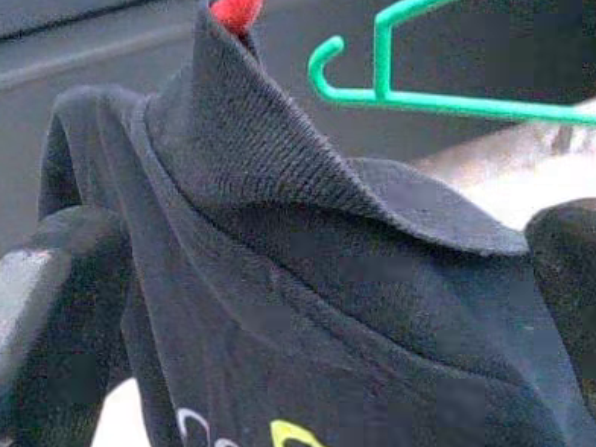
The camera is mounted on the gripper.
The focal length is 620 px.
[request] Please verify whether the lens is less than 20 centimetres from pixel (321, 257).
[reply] Yes
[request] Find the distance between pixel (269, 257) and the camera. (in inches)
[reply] Around 5 inches
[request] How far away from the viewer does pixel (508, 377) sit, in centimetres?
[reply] Around 11 centimetres
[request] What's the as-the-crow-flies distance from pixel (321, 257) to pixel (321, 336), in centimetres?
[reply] Around 2 centimetres
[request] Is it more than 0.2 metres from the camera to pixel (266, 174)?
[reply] No
